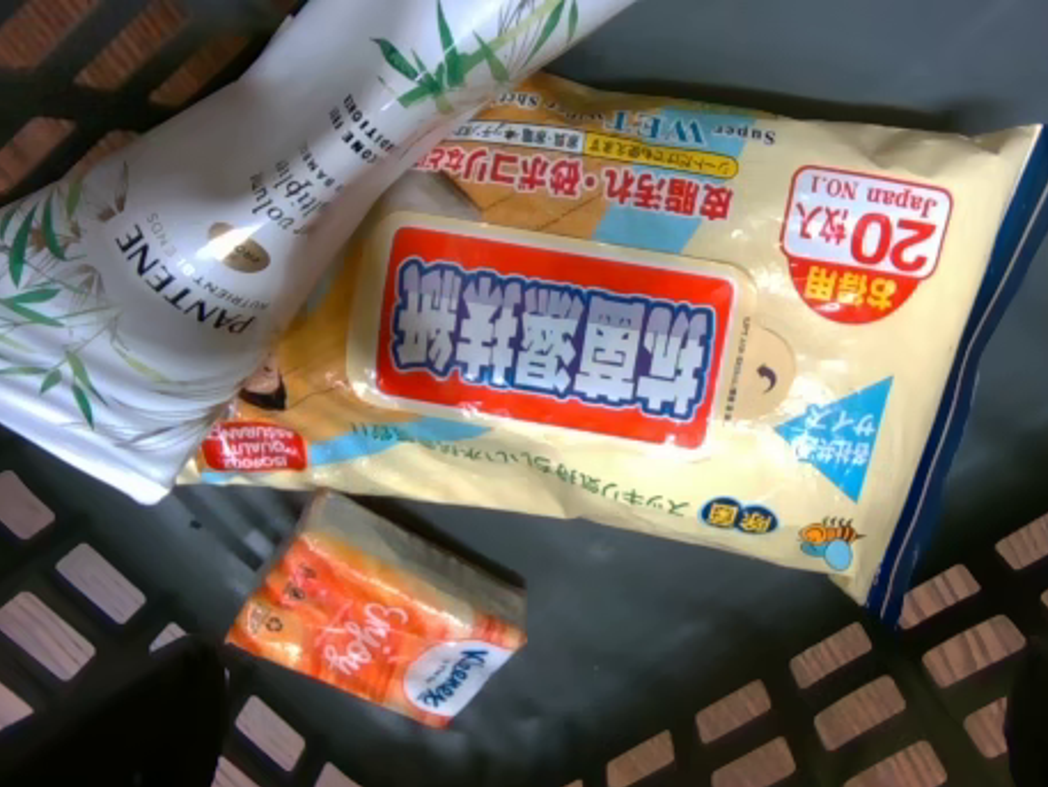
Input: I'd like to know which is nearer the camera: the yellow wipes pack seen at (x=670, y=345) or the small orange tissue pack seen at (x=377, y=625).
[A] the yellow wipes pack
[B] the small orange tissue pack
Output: A
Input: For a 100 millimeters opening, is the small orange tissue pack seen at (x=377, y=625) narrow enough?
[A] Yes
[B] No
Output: A
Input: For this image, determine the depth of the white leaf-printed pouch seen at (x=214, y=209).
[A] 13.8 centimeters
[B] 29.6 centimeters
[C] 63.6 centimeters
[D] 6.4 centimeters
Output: A
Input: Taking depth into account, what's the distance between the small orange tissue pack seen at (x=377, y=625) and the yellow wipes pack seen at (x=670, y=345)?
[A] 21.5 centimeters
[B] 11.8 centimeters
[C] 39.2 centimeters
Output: B
